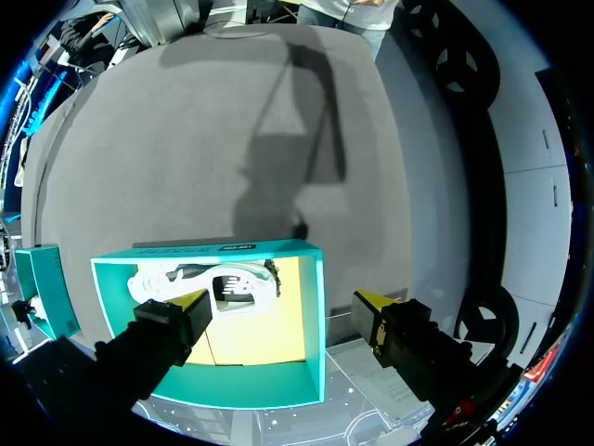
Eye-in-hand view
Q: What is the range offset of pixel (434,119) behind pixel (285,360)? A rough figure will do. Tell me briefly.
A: The distance from the camera to pixel (434,119) exceeds that to pixel (285,360) by 88 cm.
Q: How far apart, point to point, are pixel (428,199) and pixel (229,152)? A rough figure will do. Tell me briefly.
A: The distance from pixel (428,199) to pixel (229,152) is 145 cm.
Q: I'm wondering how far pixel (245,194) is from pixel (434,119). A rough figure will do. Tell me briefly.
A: Straight-line distance, pixel (434,119) to pixel (245,194): 188 cm.
